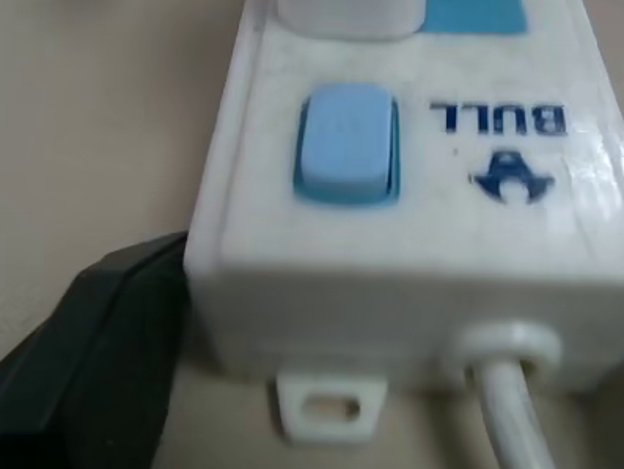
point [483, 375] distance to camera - 8.0 centimetres
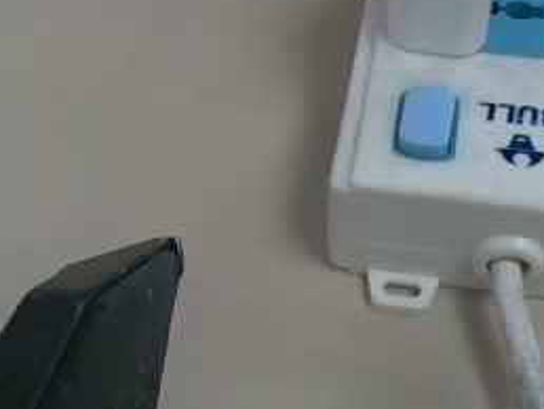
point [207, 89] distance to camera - 22.2 centimetres
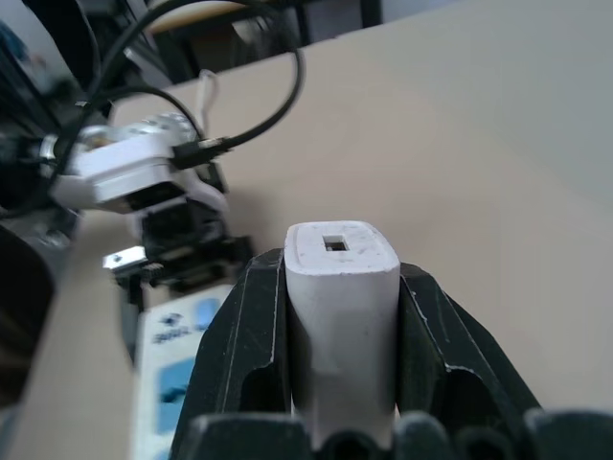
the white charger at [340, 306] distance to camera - 6.9 centimetres
